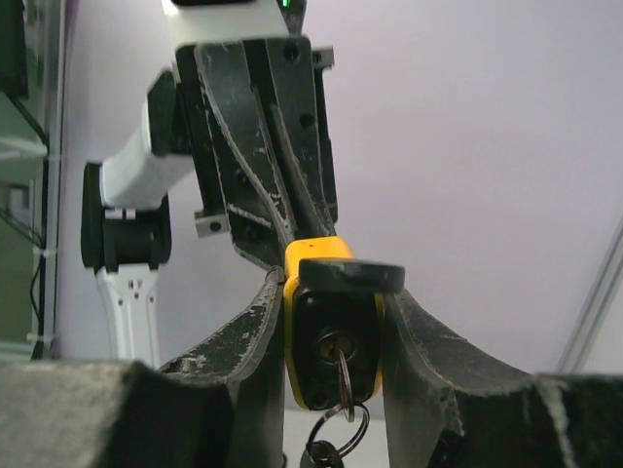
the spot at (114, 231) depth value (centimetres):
50.1
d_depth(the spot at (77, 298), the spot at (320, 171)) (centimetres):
58.4
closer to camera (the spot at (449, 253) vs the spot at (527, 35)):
spot at (527, 35)
